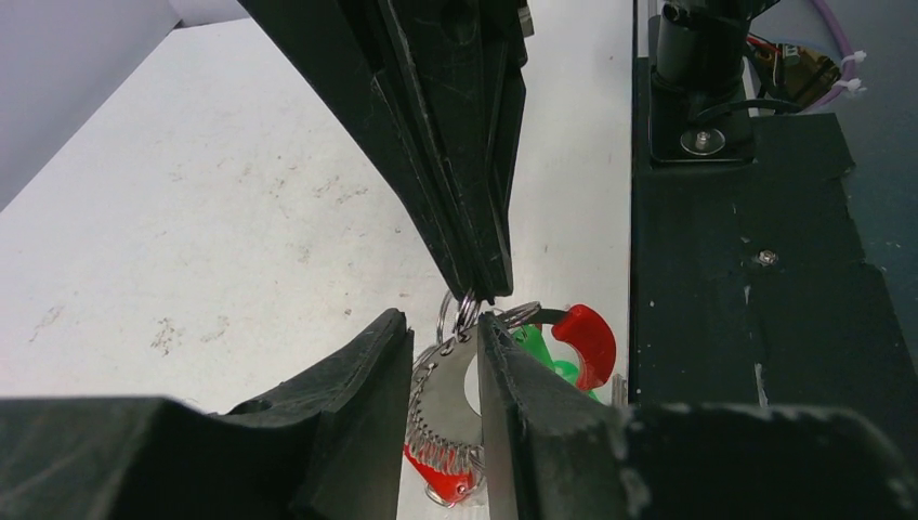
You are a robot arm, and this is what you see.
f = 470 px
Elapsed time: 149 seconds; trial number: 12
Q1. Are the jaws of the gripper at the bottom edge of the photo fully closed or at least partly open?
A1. The jaws are partly open, as a gap is visible between their tips.

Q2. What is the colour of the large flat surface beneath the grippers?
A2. The large flat surface is white with some dark scuff marks.

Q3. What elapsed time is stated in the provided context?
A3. The stated elapsed time is 149 seconds.

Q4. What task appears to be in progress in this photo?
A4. Robotic grippers appear to be handling a metal ring holding several smaller rings and colourful items above a white surface.

Q5. What distance along the pointing axis separates the jaws from the spot @ x=585, y=341?
A5. 0.014 metres in the pointing direction.

